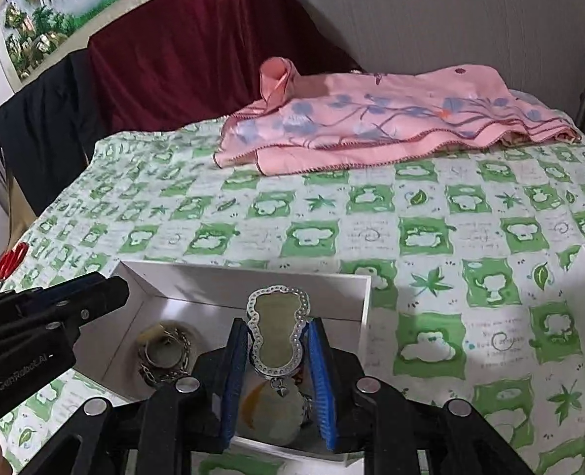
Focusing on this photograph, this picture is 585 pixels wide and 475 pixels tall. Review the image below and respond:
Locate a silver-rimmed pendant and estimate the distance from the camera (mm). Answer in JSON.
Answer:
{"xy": [276, 333], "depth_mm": 123}

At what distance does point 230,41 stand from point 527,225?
0.497 meters

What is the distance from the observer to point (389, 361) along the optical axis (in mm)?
161

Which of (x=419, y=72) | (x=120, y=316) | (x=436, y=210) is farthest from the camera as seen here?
(x=419, y=72)

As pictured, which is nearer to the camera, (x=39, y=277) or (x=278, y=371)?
(x=278, y=371)

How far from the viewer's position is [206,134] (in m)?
0.478

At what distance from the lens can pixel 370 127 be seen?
0.355m

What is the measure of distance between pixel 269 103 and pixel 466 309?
1.380 feet

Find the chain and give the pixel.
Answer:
[165, 360]

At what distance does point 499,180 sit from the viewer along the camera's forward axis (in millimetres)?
259

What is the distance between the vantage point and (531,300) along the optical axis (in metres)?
0.160

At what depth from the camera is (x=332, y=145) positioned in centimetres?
32.0

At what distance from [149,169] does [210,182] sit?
162 millimetres

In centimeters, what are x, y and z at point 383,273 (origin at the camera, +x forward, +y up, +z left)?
(21.0, -2.5, -6.5)

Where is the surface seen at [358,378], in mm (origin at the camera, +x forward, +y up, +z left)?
(80, -40, -20)

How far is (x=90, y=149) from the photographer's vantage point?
729 mm

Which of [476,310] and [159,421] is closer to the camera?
[159,421]

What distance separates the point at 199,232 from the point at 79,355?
0.166 metres

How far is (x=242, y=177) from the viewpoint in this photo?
0.346 meters
